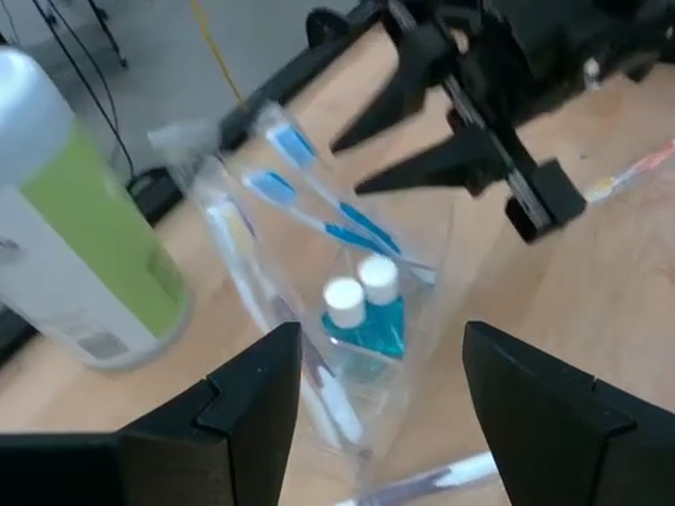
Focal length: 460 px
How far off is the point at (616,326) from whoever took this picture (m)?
0.324
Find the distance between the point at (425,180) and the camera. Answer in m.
0.260
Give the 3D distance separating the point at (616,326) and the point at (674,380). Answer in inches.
1.9
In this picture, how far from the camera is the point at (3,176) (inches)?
8.8
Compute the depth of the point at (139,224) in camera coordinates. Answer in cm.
31.9
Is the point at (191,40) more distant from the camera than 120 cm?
yep
